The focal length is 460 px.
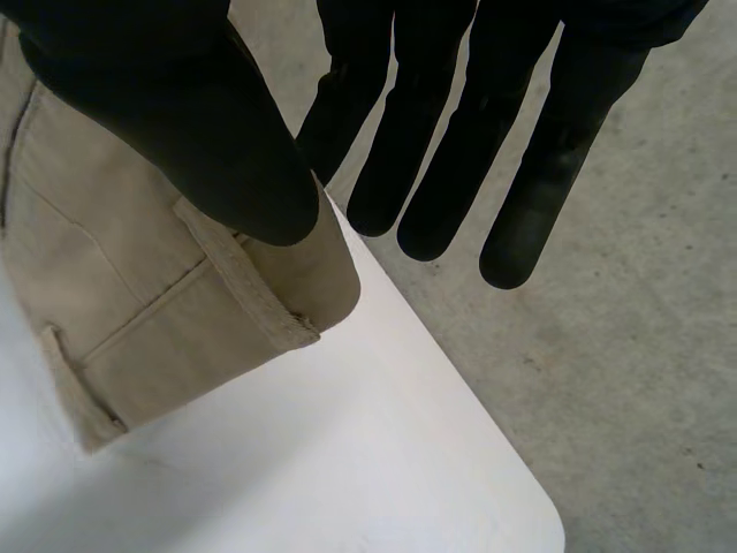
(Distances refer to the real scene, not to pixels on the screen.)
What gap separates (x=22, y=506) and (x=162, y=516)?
0.277 feet

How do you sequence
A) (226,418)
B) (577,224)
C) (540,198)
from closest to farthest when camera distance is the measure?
(540,198)
(226,418)
(577,224)

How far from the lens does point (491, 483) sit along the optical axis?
0.628 metres

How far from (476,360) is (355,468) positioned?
1.164 feet

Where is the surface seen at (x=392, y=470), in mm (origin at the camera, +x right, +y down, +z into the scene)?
(31, 219, 501)

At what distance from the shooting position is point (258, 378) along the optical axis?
444mm

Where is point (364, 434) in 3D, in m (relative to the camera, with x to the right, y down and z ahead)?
(0.000, 0.180, 0.504)

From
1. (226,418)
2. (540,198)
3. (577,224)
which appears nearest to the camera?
(540,198)

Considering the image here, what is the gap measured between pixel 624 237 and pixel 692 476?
34.7 centimetres

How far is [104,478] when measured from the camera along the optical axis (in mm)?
302

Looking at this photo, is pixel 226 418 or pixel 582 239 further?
pixel 582 239

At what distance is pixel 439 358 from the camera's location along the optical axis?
722 mm

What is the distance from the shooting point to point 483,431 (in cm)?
69.1

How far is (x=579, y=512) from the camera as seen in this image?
71.8cm

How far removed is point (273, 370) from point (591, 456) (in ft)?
1.740

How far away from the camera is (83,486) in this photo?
29.1 cm

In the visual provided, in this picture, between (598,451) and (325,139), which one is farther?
(598,451)

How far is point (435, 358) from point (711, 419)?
375 millimetres

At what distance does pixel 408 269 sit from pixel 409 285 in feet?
0.093

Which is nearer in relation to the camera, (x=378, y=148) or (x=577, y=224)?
(x=378, y=148)

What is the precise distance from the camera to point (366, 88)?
0.450 ft

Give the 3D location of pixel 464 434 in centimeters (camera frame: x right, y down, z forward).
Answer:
(14.3, 23.2, 64.7)

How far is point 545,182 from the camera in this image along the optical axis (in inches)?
4.60
